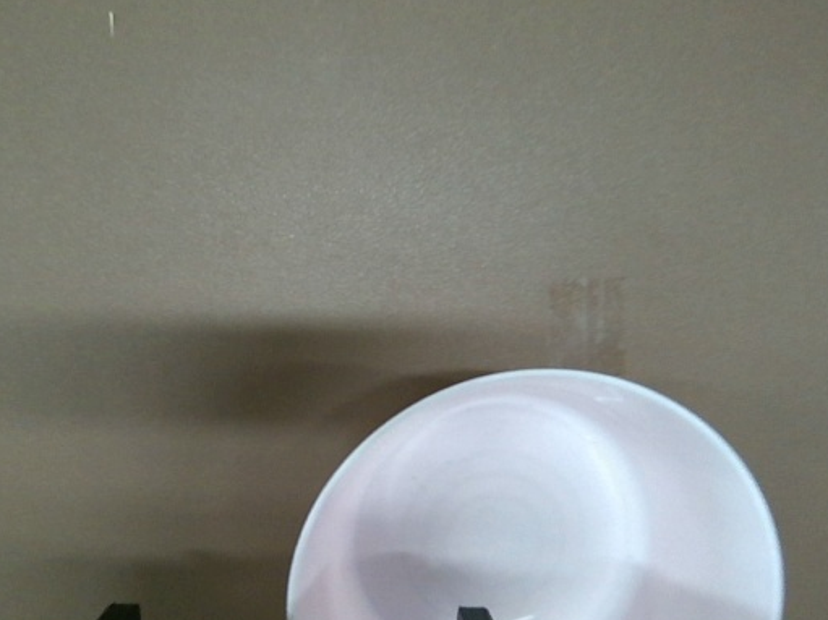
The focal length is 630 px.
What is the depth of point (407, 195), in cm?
17.8
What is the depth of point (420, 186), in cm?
17.8
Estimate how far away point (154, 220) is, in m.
0.180
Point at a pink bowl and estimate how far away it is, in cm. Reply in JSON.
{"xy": [546, 526], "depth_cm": 19.1}
